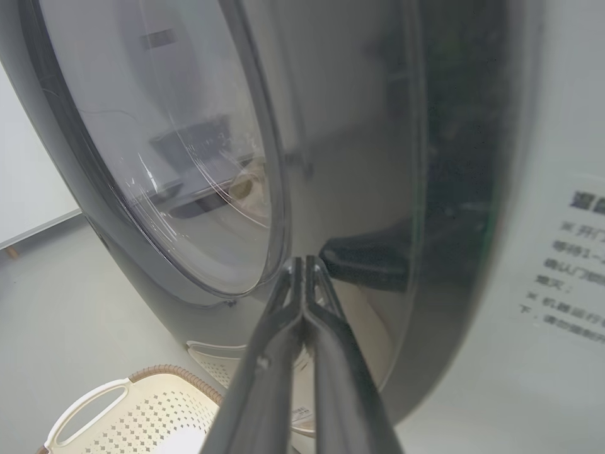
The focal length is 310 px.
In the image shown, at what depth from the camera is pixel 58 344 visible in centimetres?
67.9

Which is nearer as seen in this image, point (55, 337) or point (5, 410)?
point (5, 410)

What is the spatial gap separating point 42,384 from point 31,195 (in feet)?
1.921

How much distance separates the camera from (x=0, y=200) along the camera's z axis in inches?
33.33

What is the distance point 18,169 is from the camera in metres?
0.854

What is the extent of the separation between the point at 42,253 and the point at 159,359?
668 millimetres

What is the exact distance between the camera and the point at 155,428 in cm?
45.1

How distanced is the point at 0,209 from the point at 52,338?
44.2 centimetres

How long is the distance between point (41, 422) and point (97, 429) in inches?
10.10

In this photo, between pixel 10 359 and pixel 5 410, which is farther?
pixel 10 359

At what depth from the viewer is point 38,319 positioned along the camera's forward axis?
2.442 feet

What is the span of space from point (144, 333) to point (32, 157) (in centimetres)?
62.8

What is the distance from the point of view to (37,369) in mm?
625

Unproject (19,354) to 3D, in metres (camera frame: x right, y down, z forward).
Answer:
(-0.612, 0.276, 0.661)

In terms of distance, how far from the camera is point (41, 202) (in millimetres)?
938

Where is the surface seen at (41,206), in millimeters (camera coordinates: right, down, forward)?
(-795, -63, 942)

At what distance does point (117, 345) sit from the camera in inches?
26.23

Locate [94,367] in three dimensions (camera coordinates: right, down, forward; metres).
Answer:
(-0.419, 0.283, 0.625)

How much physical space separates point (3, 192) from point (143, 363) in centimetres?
66.6

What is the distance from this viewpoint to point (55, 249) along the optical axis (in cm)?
99.2
